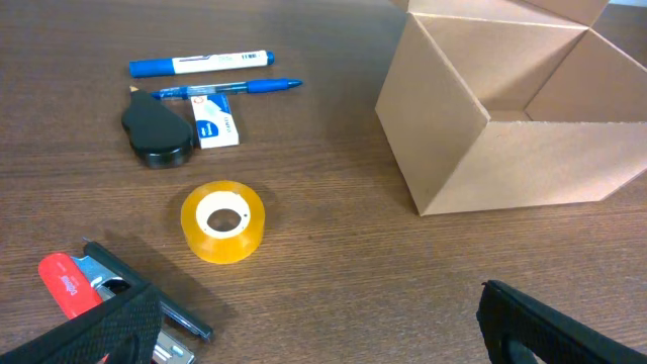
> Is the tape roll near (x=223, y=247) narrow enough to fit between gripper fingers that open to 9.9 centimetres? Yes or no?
Yes
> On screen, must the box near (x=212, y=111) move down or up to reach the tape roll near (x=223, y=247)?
Down
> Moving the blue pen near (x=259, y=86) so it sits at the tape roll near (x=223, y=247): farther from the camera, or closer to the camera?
Closer
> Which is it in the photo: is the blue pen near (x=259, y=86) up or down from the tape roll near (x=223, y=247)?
Up
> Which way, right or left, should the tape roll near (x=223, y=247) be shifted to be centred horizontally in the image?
Right
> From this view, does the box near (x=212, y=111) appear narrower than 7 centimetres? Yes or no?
Yes
